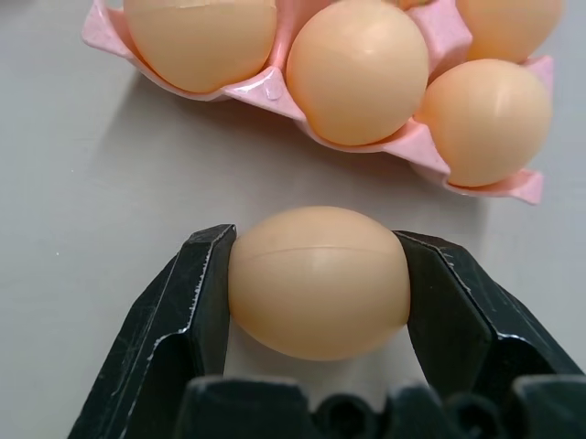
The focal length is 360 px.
Measured from the camera, the point at (x=204, y=41) is 8.4cm away.
The photo places the point at (x=317, y=80) at a depth of 9.2cm.
The point at (x=81, y=144) lies at roughly 10.5cm from the camera.
